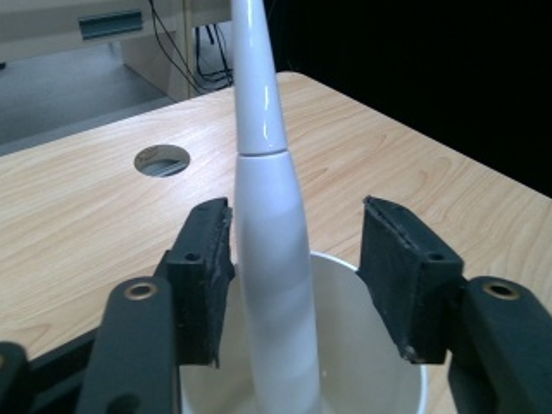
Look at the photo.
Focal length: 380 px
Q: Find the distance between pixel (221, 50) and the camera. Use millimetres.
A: 1837 millimetres from the camera.
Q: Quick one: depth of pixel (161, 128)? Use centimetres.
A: It's 36.9 centimetres away.
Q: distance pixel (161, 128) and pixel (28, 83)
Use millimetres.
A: It's about 1682 millimetres.
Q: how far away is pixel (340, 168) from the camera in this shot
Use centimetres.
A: It's roughly 34.7 centimetres from the lens.
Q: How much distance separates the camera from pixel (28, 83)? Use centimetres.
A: 162.8 centimetres.
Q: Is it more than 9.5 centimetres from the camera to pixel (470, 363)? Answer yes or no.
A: no
